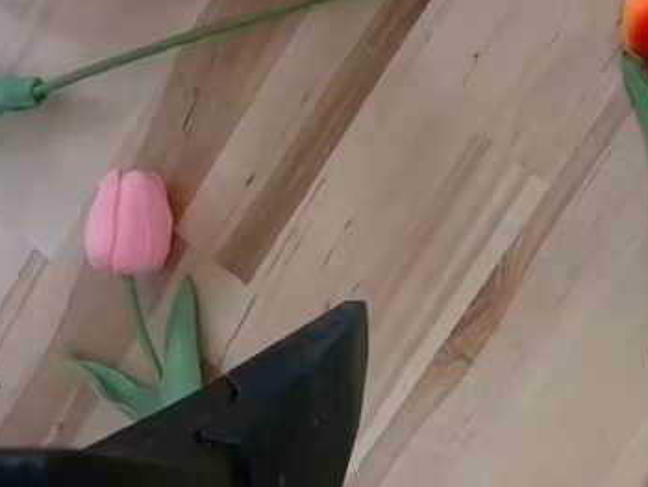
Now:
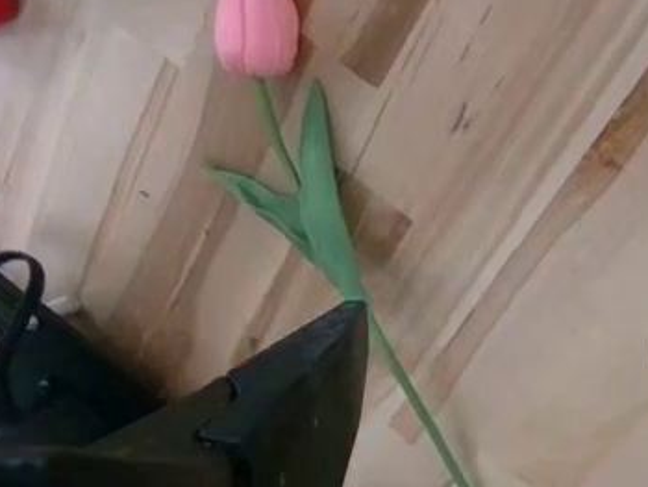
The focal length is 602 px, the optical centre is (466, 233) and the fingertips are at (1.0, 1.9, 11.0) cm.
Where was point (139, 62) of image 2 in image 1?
[7, 250]
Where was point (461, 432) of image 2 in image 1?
out of view
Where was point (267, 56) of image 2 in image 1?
[137, 256]
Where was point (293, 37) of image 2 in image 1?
[166, 238]
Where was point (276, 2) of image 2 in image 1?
[151, 207]
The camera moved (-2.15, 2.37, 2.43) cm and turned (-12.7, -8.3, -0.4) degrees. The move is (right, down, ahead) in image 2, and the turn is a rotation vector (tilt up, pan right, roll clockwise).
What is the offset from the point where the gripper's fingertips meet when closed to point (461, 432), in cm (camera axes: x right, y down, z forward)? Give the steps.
Match in image 1: out of view, so can't triangulate
Estimated depth ≈ 28.9 cm
Right of the camera = (x − centre x) × depth ÷ focal length = (461 − 466) × 28.9 ÷ 602 = -0.2 cm
Down from the camera = (y − centre y) × depth ÷ focal length = (432 − 233) × 28.9 ÷ 602 = 9.6 cm
From the fingertips = (right, down, depth) − fingertips = (-0.2, 9.6, 28.9) − (1.0, 1.9, 11.0) = (-1.2, 7.7, 17.9) cm
Would closing now pinch that exact spot? no
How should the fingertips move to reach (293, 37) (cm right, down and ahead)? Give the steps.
Match in image 1: (166, 238)
Lens distortion: small
With the camera's turn undone = (166, 238) rotated by (12.7, 8.3, 0.4) degrees = (264, 104)
Disparity in y = 104 − 37 = 67 px
Pixels from centre = 104 − 233 = -129 px
Depth = (focal length × move down − pixels from centre × move ahead) ÷ disparity = (602 × 2.37 − (-129) × 2.43) ÷ 67 = (1426.74 − (-313.47)) ÷ 67 = 1740.21 ÷ 67 = 26.0 cm
Right of the camera = (x − centre x) × depth ÷ focal length = (293 − 466) × 26.0 ÷ 602 = -7.5 cm
Down from the camera = (y − centre y) × depth ÷ focal length = (37 − 233) × 26.0 ÷ 602 = -8.5 cm
From the fingertips = (right, down, depth) − fingertips = (-7.5, -8.5, 26.0) − (1.0, 1.9, 11.0) = (-8.5, -10.4, 15.0) cm
Would closing now pinch that exact spot? no
